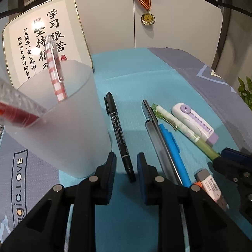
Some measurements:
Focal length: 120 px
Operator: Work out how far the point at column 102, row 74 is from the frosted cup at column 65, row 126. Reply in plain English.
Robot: The distance separating the point at column 102, row 74 and the frosted cup at column 65, row 126 is roughly 212 mm.
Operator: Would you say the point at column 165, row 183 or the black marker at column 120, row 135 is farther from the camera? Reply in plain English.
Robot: Comparing how far the point at column 165, row 183 and the black marker at column 120, row 135 are from the camera, the farther is the black marker at column 120, row 135.
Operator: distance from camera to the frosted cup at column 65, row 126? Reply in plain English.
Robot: The estimated depth of the frosted cup at column 65, row 126 from the camera is 59 mm.
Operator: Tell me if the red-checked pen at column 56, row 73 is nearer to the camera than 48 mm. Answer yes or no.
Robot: No.
